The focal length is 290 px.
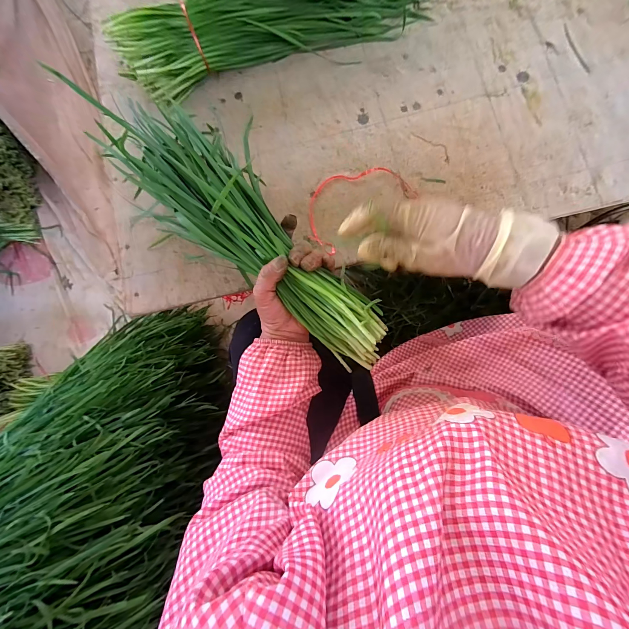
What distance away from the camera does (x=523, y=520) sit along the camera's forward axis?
0.484 feet

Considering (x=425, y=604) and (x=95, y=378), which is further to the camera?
(x=95, y=378)

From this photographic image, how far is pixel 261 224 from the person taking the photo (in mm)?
308

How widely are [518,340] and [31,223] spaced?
128.2 cm

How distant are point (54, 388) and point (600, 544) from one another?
34.70 inches

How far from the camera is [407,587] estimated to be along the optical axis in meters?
0.136

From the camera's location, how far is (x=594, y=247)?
7.87 inches

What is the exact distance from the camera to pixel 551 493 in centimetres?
17.3

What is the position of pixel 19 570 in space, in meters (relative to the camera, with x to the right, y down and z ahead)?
(-0.384, 0.333, 0.375)

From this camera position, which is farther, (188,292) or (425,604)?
(188,292)

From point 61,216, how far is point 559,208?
4.012ft

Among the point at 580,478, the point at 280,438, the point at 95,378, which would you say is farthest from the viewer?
the point at 95,378

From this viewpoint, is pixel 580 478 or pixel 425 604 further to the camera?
pixel 580 478

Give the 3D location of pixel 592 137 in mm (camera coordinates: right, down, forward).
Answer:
(390, -248, 405)

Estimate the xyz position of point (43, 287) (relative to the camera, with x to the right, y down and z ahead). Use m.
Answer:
(-0.823, -0.081, 0.876)

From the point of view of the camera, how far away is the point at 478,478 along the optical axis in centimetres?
17.2

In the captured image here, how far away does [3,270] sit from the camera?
2.916ft

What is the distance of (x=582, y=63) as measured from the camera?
1.366 feet

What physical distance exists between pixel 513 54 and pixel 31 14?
134.9 cm

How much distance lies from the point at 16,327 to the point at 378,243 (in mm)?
1149

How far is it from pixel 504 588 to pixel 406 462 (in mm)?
70

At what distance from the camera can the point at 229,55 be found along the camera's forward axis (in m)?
0.434

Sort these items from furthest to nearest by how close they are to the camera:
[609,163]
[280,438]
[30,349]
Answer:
[30,349], [609,163], [280,438]
